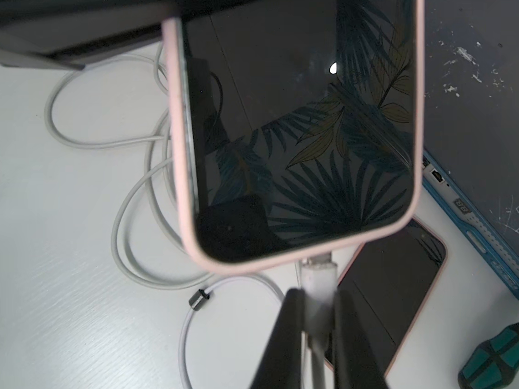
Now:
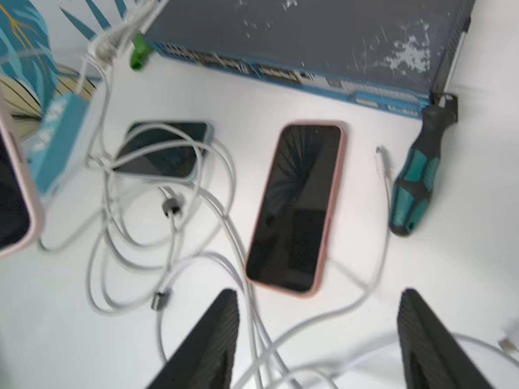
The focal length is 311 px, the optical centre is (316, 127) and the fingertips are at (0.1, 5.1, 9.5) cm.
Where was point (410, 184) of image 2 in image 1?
[503, 365]
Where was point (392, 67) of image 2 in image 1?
out of view
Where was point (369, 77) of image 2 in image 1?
[505, 237]
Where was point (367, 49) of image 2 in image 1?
[513, 208]
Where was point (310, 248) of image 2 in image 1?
[380, 355]
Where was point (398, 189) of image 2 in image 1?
[490, 360]
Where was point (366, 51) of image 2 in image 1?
[511, 210]
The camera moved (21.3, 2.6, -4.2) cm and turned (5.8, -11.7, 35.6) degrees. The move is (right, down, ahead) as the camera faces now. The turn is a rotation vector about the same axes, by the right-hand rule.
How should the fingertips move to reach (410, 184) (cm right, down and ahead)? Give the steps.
Match in image 1: (503, 365)
Lens distortion: small
With the camera's turn undone = (503, 365) rotated by (-5.8, 11.7, -35.6) degrees = (779, 249)
Disparity in x = 779 − 410 = 369 px
Pixels from centre = 779 − 316 = 463 px
Depth = (focal length × move right − pixels from centre × move ahead) ÷ disparity = (311 × 21.3 − 463 × (-4.2)) ÷ 369 = (6624.3 − (-1944.6)) ÷ 369 = 8568.9 ÷ 369 = 23.2 cm
Right of the camera ≈ 7.0 cm
Down from the camera ≈ 4.0 cm
Offset = (right, down, depth) − fingertips = (7.0, 4.0, 23.2) − (0.1, 5.1, 9.5) = (6.9, -1.1, 13.7) cm
Would closing now pinch that exact spot? no
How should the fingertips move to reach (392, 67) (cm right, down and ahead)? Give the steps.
Match in image 1: out of view, so can't triangulate
Depth ≈ 27.6 cm
Right of the camera ≈ 6.8 cm
Down from the camera ≈ -4.9 cm
Offset = (right, down, depth) − fingertips = (6.8, -4.9, 27.6) − (0.1, 5.1, 9.5) = (6.7, -10.0, 18.1) cm
Would closing now pinch that exact spot? no
